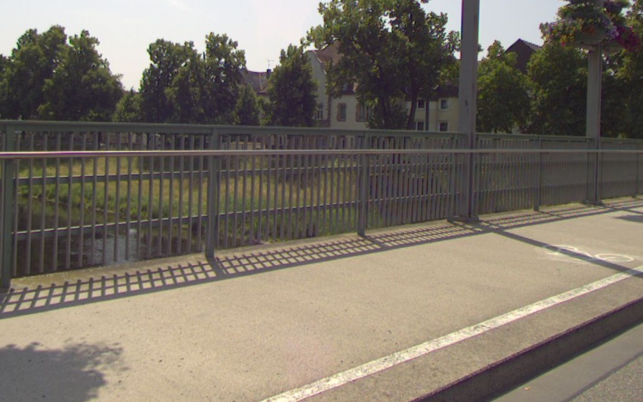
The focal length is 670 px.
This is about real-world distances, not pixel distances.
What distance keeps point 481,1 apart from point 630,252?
4079 millimetres

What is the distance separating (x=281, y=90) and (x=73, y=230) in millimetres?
72131

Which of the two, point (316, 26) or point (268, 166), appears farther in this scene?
point (316, 26)

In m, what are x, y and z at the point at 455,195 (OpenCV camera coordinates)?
(1.93, -0.10, 10.14)

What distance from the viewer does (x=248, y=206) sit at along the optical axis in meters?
7.00

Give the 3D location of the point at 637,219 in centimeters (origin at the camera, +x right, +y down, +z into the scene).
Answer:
(494, 24, 1132)

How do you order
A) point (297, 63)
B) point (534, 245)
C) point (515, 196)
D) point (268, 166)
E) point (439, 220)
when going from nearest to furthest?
1. point (268, 166)
2. point (534, 245)
3. point (439, 220)
4. point (515, 196)
5. point (297, 63)

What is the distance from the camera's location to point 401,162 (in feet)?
29.8

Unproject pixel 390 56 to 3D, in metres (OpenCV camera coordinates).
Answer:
(6.12, -12.52, 60.16)

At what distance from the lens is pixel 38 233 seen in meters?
5.32

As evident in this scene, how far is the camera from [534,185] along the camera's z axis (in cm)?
1209

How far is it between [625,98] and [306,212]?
184ft

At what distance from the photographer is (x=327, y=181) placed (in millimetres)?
7945

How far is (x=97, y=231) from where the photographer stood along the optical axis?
5.65m

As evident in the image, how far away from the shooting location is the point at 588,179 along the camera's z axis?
543 inches

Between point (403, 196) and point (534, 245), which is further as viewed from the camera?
point (403, 196)

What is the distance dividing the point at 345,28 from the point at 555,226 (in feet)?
164

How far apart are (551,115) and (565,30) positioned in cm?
5500

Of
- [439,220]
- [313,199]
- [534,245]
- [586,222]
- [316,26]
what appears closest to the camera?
[313,199]

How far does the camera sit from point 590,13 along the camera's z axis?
514 inches

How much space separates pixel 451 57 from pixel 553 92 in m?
9.00

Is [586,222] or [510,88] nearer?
[586,222]

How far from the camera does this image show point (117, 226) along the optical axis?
5.88m
